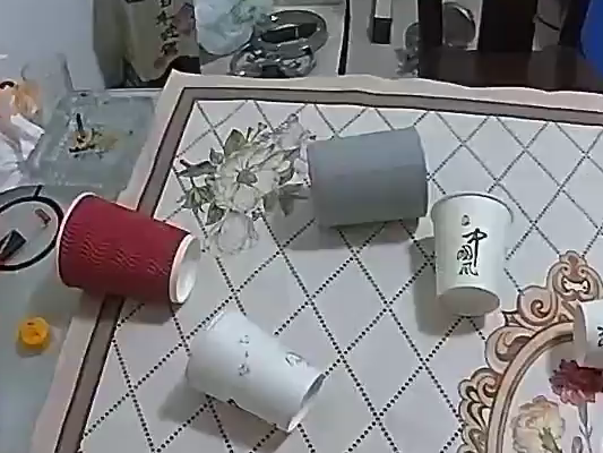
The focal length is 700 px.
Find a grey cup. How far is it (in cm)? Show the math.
Pixel: (361, 179)
Opposite edges: (311, 182), (427, 172)
Apparent size = √((427 - 311)² + (182 - 172)²) = 116 px
Physical size ≈ 10.4 cm
Distance from the camera = focal length × physical size / apparent size = 700 × 10.4 / 116 = 62.8 cm
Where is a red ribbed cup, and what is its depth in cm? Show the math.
Pixel: (110, 250)
Opposite edges: (115, 293), (140, 213)
Apparent size = √((140 - 115)² + (293 - 213)²) = 84 px
Physical size ≈ 7.3 cm
Distance from the camera = focal length × physical size / apparent size = 700 × 7.3 / 84 = 60.8 cm
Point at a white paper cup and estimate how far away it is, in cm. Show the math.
Pixel: (242, 364)
Opposite edges: (193, 337), (313, 398)
Apparent size = √((313 - 193)² + (398 - 337)²) = 135 px
Physical size ≈ 10.1 cm
Distance from the camera = focal length × physical size / apparent size = 700 × 10.1 / 135 = 52.4 cm
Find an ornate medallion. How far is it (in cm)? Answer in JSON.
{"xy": [544, 419], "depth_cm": 52.8}
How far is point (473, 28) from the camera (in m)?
1.69
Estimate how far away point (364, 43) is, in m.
2.06
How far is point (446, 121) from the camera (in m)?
0.75
